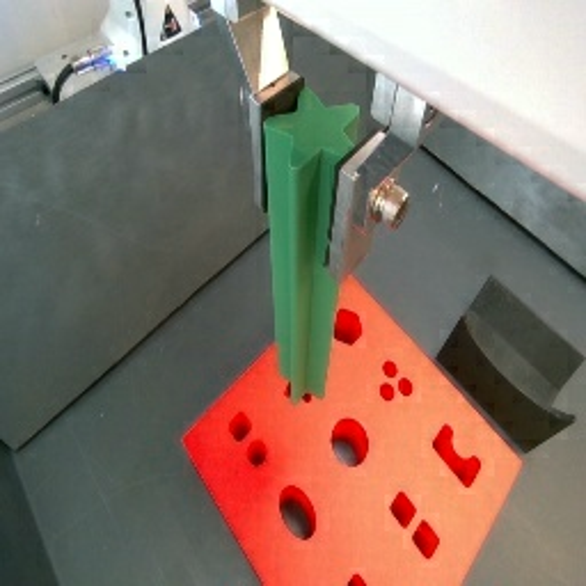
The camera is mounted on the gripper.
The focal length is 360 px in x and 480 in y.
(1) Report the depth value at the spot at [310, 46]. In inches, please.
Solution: Around 19.0 inches.
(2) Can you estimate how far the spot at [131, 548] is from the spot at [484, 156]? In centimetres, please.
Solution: Around 58.1 centimetres.
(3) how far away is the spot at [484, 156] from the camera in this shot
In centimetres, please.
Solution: Around 52.3 centimetres.
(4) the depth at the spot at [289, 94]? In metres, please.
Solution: Around 0.134 metres.
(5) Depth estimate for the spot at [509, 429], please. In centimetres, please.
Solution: Around 39.0 centimetres.
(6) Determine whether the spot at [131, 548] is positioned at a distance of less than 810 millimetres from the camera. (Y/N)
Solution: Y.
